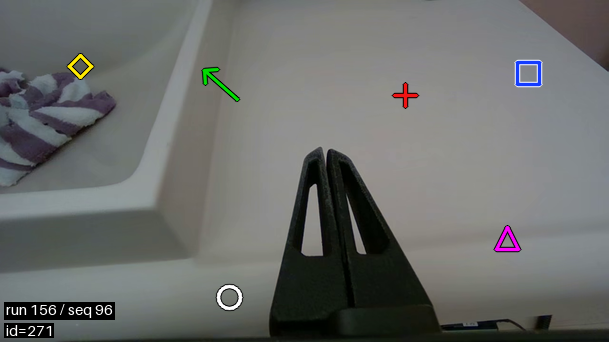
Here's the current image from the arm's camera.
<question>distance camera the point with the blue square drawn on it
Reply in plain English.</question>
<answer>The point with the blue square drawn on it sits 29.2 cm from the camera.</answer>
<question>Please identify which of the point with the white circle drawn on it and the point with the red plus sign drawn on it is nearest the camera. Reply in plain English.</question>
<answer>Looking at the point with the white circle drawn on it and the point with the red plus sign drawn on it, what sits nearer the lens is the point with the white circle drawn on it.</answer>
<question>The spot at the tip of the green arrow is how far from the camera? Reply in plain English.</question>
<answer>The spot at the tip of the green arrow has a depth from the camera of 24.3 cm.</answer>
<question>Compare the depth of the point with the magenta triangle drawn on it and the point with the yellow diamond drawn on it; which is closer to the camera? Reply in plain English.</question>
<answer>Out of the point with the magenta triangle drawn on it and the point with the yellow diamond drawn on it, closest to the camera is the point with the magenta triangle drawn on it.</answer>
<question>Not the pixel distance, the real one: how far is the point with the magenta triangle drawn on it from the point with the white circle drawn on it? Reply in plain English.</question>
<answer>The distance separating the point with the magenta triangle drawn on it and the point with the white circle drawn on it is roughly 17.7 cm.</answer>
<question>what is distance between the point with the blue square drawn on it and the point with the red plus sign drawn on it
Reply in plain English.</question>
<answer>The point with the red plus sign drawn on it lies at a distance from the point with the blue square drawn on it of about 12.5 cm.</answer>
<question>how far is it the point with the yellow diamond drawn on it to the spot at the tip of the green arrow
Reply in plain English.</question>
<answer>The spot at the tip of the green arrow lies at a distance from the point with the yellow diamond drawn on it of about 24.6 cm.</answer>
